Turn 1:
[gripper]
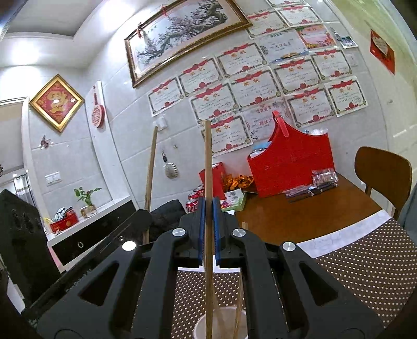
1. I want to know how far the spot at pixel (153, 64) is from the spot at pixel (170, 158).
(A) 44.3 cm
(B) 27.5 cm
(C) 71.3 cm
C
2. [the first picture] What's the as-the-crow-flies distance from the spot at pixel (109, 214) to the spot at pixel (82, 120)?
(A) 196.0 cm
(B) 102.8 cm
B
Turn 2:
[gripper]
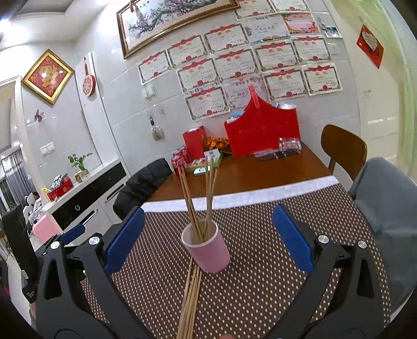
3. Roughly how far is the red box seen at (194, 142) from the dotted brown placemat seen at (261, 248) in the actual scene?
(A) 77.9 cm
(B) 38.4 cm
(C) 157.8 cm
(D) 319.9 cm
A
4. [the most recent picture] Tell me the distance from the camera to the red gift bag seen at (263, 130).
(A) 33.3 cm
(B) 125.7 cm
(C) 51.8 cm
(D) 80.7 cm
D
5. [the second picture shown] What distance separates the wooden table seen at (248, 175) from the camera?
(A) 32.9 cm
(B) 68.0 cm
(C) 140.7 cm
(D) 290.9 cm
B
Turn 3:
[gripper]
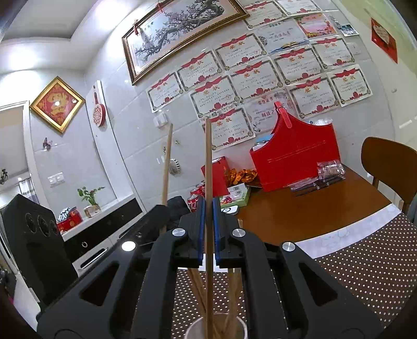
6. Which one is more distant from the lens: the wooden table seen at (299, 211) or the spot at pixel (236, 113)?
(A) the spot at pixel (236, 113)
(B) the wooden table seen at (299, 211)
A
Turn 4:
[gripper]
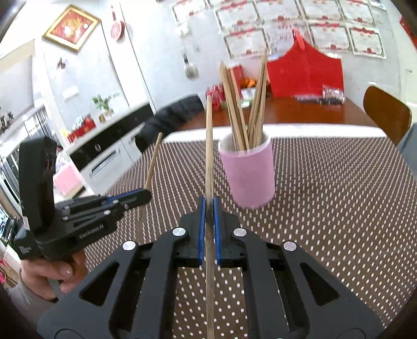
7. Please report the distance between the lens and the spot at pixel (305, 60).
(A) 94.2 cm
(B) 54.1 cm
B
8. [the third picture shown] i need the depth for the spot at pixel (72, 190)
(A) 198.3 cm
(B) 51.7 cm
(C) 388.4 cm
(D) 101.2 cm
D
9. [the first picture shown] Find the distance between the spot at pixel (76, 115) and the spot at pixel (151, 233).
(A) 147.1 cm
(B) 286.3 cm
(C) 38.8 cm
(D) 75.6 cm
A
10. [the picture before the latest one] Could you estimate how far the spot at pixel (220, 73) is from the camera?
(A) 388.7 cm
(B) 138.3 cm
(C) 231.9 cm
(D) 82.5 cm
D
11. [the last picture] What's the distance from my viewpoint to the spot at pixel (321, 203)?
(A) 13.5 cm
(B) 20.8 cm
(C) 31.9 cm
B
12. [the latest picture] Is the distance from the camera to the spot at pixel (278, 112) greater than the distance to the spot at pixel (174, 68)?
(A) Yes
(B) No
B
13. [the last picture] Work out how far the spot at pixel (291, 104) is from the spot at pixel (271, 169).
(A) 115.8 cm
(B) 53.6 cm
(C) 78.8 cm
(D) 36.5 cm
B
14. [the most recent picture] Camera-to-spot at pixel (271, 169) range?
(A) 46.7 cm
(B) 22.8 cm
B
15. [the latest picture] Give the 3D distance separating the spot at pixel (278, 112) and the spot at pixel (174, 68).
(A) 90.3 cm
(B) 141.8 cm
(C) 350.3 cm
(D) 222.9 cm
A
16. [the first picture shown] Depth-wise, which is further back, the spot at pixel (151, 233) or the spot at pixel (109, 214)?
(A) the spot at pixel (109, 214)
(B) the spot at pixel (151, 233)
A
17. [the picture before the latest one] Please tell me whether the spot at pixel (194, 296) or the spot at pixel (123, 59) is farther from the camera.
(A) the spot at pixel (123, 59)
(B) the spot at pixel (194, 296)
A
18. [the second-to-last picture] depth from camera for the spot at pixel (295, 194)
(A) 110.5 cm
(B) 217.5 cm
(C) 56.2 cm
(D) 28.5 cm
C
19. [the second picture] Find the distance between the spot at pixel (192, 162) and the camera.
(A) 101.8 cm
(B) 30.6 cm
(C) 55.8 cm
A
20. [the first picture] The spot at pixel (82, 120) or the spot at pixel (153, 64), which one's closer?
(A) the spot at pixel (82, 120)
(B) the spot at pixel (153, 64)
B
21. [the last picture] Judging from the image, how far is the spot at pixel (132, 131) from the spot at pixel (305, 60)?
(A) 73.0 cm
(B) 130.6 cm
B
